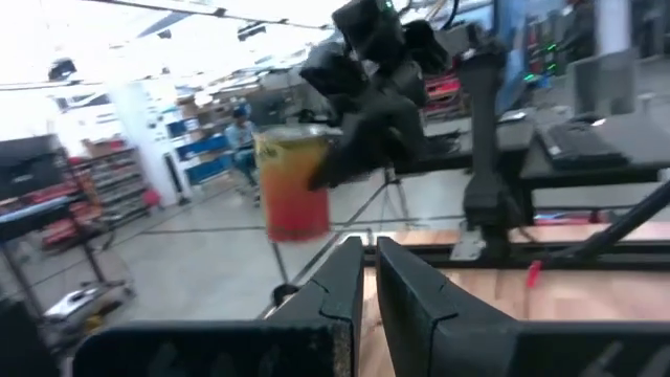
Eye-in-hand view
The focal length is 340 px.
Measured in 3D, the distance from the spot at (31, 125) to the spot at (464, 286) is 5.39 meters.
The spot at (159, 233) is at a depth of 4.96 meters.
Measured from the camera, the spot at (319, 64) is 0.34 meters away.
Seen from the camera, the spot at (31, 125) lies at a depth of 4.12 meters.
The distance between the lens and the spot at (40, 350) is 2.12 meters.
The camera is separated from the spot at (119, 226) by 5.36 meters.
